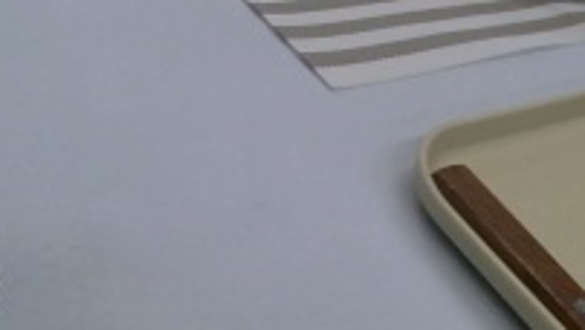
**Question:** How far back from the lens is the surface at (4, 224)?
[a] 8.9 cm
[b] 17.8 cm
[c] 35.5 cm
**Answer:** b

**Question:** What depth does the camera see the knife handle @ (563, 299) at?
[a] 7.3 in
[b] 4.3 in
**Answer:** a

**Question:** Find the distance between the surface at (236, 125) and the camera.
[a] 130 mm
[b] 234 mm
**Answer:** b

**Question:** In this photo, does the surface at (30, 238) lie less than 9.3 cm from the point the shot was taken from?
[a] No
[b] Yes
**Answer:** a

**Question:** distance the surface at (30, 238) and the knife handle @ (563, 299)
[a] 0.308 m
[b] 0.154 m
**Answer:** b

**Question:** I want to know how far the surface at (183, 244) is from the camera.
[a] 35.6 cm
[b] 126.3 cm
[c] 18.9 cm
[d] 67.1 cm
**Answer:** c

